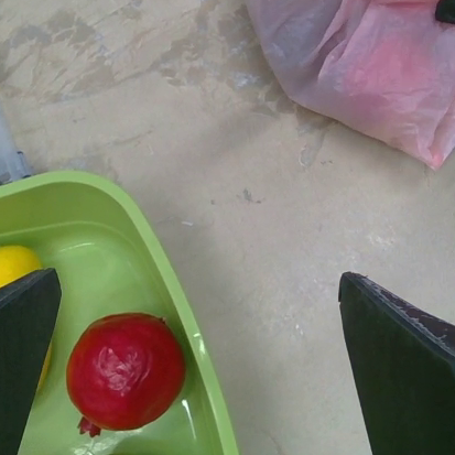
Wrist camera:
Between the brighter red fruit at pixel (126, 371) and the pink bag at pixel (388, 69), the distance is ten inches.
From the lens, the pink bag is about thirteen inches away.
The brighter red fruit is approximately three inches in width.
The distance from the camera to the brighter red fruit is eleven inches.
